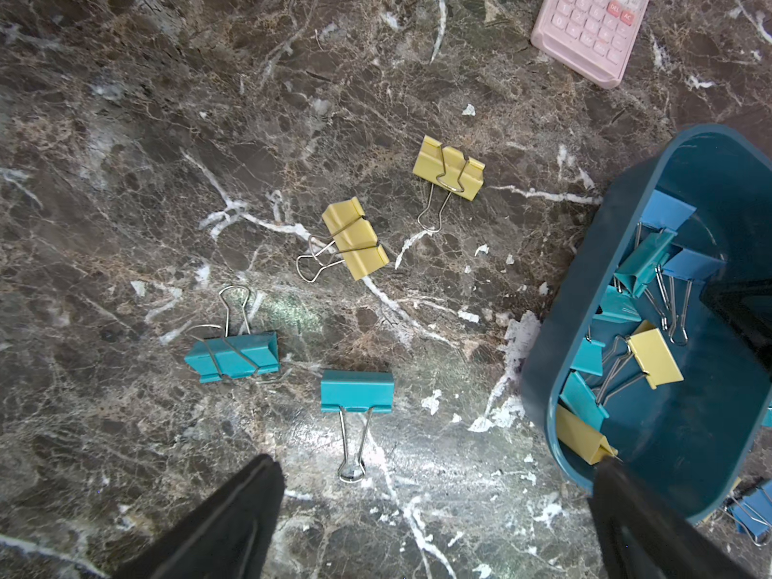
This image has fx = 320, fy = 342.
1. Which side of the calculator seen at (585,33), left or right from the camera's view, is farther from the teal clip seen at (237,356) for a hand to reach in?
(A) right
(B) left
A
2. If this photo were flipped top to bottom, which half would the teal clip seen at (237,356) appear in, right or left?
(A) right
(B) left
B
